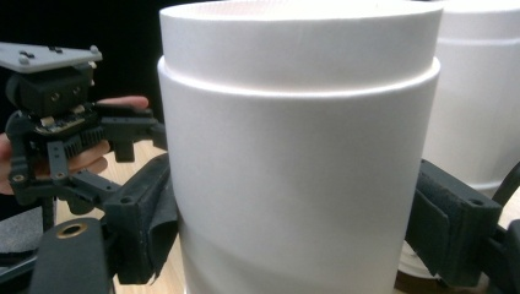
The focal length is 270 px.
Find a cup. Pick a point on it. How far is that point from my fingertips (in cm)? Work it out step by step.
Where the fingertips would meet: pixel (280, 162), depth: about 11.2 cm
Cup: pixel (301, 152), depth: about 4.6 cm
Ahead = object depth - fingertip depth = 4.6 - 11.2 = -6.6 cm
Right of the fingertips: about -0.2 cm
Down from the fingertips: about -0.6 cm
Distance = sqrt(ahead^2 + right^2 + down^2) = sqrt((-6.6)^2 + (-0.2)^2 + (-0.6)^2) = 6.6 cm
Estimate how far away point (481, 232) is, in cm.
6.4
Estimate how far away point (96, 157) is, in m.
0.256
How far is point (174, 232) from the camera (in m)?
0.071
